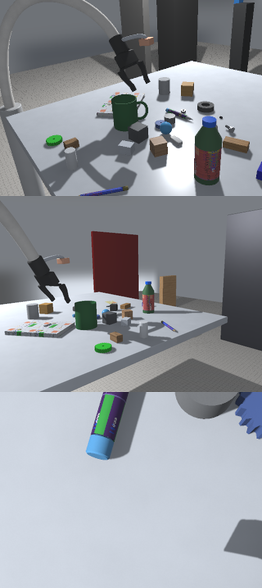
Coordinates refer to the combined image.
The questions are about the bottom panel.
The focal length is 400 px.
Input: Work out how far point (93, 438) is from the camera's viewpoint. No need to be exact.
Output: 24 cm from the camera.
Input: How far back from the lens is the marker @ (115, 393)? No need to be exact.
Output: I'd say 25 cm.
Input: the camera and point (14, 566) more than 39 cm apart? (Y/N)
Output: N
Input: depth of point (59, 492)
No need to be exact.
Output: 25 cm from the camera.
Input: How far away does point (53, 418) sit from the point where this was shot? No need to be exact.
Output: Approximately 26 cm.
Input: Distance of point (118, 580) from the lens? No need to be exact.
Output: Roughly 25 cm from the viewpoint.
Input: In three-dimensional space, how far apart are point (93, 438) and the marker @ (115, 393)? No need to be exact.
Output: Around 3 cm, point to point.
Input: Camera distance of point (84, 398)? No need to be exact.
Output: It's 26 cm away.
